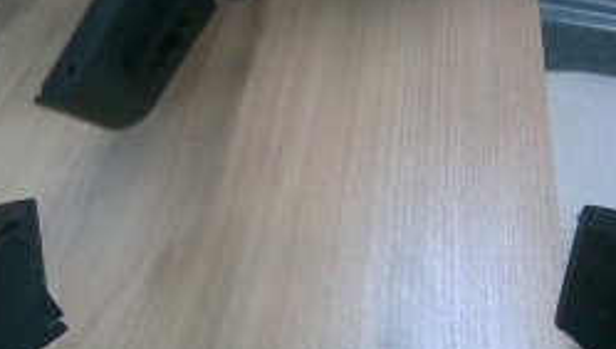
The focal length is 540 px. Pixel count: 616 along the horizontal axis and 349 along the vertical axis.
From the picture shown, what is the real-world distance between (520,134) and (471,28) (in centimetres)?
5.0

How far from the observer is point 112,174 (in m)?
0.160

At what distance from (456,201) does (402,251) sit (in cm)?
2.5

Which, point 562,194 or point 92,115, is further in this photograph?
point 562,194

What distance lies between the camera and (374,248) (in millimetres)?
154

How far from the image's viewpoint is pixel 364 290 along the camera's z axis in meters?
0.147

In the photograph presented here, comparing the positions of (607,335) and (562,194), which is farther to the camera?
(562,194)

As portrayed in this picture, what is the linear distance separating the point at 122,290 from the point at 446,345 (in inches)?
3.42

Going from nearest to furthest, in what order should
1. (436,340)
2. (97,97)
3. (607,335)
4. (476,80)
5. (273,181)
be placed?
(607,335) < (97,97) < (436,340) < (273,181) < (476,80)

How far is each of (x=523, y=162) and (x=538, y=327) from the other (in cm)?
5.4

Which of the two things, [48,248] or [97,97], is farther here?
[48,248]

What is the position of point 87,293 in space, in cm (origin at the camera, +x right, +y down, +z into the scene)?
(-6.0, 3.2, 13.9)

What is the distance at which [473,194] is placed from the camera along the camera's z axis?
16.8cm

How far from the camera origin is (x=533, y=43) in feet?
0.676

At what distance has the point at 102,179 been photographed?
15.9 cm

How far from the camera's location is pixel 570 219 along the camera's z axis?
0.562 feet

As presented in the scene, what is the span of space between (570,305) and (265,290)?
0.076 metres

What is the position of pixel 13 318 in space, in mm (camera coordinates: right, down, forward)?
(-42, 21, 72)

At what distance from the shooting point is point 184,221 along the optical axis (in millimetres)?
154

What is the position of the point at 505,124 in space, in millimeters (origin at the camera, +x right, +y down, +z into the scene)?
(64, -16, 184)

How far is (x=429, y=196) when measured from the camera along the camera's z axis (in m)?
0.165

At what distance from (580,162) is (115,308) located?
0.152 meters

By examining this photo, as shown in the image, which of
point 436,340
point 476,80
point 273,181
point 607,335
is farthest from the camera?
point 476,80
